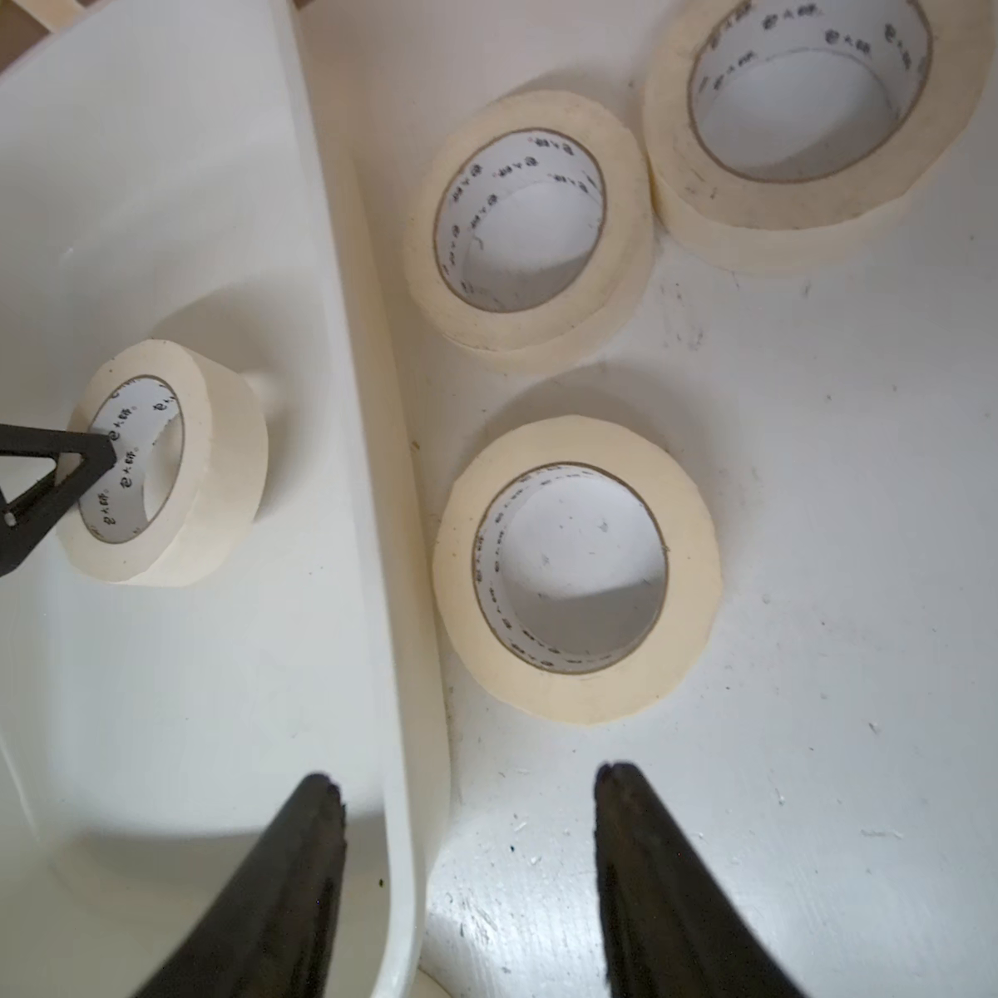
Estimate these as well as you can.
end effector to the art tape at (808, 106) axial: 23 cm
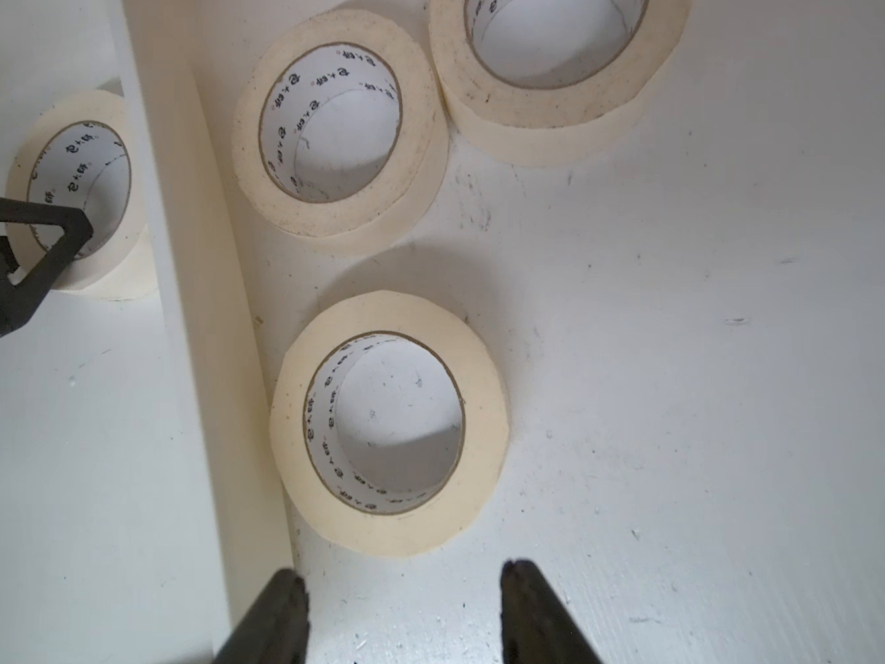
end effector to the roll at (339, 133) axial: 23 cm
